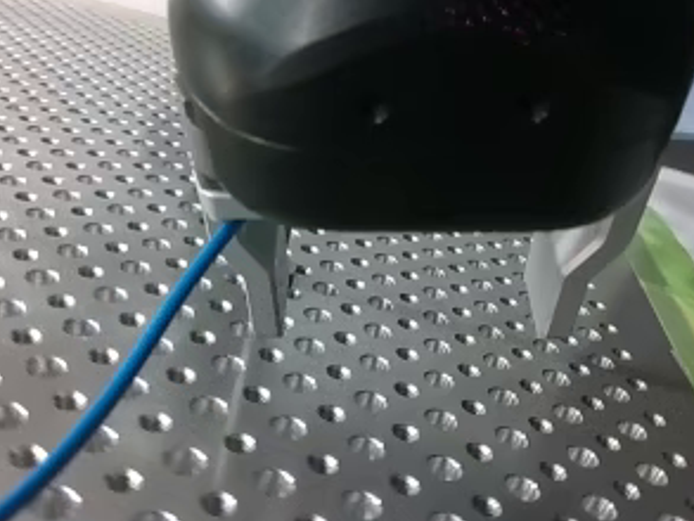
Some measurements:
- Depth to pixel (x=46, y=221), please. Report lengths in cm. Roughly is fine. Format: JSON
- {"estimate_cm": 24}
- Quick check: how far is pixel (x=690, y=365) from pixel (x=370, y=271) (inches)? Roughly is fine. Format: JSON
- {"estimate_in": 5}
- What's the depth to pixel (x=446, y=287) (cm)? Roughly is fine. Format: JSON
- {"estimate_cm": 27}
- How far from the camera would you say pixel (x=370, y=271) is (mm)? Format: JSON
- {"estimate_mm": 271}
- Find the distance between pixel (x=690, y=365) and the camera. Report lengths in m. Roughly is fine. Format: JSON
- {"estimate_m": 0.26}
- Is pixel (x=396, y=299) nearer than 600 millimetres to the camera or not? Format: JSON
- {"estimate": true}
